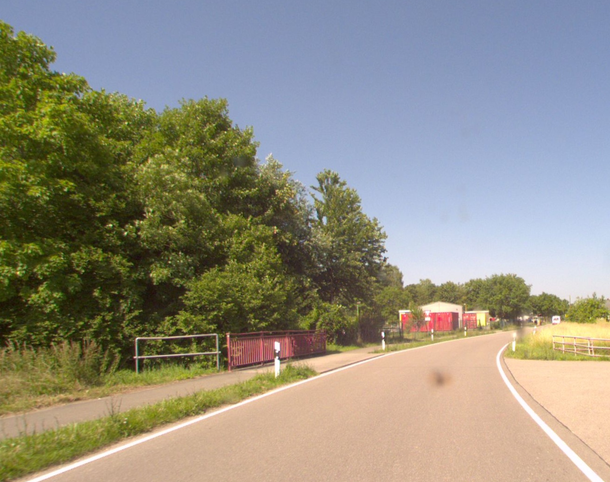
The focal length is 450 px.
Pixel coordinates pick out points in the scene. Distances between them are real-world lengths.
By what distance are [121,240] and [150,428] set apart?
13.9 meters

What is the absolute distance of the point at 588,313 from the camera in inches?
2231

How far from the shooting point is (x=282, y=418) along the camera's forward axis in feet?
24.1

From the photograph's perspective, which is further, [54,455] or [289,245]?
[289,245]

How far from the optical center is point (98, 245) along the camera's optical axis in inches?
765

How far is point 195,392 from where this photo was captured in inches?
389

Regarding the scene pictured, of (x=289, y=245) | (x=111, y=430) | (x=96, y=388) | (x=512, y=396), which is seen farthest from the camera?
(x=289, y=245)

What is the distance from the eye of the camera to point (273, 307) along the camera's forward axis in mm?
19198

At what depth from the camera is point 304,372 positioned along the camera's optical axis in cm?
1295

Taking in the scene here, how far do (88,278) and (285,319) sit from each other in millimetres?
7076

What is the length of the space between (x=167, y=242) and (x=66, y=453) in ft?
51.4

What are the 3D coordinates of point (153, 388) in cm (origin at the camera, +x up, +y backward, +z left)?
(-358, -1192, 352)

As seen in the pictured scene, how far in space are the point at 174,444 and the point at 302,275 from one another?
78.5 feet

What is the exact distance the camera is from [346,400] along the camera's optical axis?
8646mm

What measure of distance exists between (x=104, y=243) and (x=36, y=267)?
3175 millimetres

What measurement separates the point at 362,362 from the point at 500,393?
30.2 feet

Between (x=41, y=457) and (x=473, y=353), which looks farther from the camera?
(x=473, y=353)

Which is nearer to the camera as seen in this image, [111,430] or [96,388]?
[111,430]

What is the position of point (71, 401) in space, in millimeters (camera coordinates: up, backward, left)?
(-3266, -10303, 4507)

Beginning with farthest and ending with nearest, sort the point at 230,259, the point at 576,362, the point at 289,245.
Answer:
1. the point at 289,245
2. the point at 230,259
3. the point at 576,362

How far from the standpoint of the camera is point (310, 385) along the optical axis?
11.3 metres

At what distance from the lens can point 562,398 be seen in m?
7.57

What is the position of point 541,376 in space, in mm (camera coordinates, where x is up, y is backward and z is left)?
(-3671, -11200, -6623)
